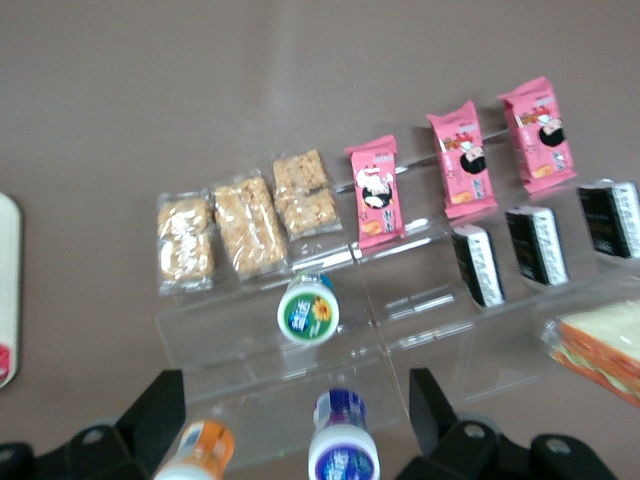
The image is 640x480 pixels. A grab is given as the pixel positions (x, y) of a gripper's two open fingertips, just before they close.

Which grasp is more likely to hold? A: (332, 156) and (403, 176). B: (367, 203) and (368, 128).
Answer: A

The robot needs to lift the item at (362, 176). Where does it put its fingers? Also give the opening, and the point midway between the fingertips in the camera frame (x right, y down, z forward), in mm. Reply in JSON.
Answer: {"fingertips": [[345, 201], [401, 192]], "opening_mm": 68, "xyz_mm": [60, -52, 467]}

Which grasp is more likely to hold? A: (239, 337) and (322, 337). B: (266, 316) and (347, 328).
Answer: B

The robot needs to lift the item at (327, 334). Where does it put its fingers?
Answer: [[270, 301], [347, 313]]

